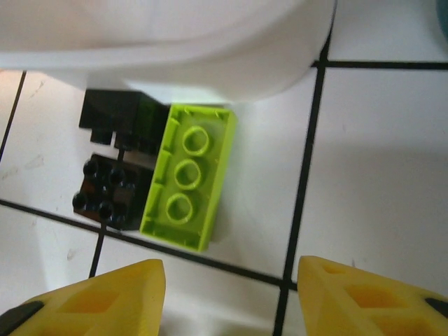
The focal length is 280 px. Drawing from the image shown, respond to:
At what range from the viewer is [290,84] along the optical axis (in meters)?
0.13

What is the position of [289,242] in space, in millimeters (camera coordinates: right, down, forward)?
(28, 31, 119)

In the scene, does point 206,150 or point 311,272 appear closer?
point 311,272

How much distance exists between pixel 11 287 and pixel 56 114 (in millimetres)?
109

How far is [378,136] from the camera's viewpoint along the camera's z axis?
0.12 metres

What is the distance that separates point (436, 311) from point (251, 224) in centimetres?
7.5

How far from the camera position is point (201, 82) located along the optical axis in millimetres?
101

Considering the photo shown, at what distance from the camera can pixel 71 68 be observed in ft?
0.29

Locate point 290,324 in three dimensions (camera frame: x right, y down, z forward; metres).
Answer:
(0.027, 0.063, 0.113)

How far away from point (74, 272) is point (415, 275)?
164mm

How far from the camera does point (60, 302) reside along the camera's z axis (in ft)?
0.21

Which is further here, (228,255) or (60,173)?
(60,173)

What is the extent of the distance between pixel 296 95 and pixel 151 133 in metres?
0.07

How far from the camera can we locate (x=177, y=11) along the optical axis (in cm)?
15.6

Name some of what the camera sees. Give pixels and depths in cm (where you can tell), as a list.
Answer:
- tabletop (371, 175): 11.3 cm
- white tray (175, 42)
- lime lego (188, 175): 12.8 cm
- black lego (112, 186): 12.6 cm

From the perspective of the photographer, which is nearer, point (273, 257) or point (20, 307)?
point (20, 307)

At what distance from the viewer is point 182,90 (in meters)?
0.11

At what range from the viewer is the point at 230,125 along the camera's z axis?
12.4 cm
